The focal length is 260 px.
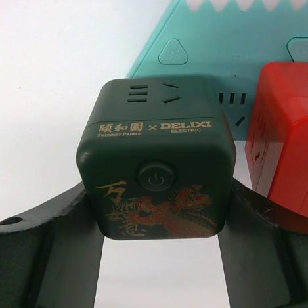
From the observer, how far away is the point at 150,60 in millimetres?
141

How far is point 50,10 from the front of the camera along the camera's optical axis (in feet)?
0.578

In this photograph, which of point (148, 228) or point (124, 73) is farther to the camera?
point (124, 73)

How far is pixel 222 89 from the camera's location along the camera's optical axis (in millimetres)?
143

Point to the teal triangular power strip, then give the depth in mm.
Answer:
(210, 42), 135 mm

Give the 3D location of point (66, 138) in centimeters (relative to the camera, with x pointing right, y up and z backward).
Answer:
(-7.1, 1.3, -21.0)

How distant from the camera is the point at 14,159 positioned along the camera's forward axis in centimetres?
22.8

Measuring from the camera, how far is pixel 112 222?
10.7 cm

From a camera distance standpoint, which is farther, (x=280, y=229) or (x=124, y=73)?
(x=124, y=73)

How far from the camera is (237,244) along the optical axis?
9.2 centimetres

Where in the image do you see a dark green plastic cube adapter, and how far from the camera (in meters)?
(156, 173), 0.089 meters

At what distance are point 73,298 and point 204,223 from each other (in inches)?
2.18

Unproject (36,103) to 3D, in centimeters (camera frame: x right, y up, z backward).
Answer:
(-9.2, 3.9, -20.4)

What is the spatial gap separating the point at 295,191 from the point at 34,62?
0.191 metres

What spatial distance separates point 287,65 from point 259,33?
2.3 centimetres

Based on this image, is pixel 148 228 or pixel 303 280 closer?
pixel 303 280

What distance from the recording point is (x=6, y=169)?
234 mm

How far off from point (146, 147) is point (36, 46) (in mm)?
150

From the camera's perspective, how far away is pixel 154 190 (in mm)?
94
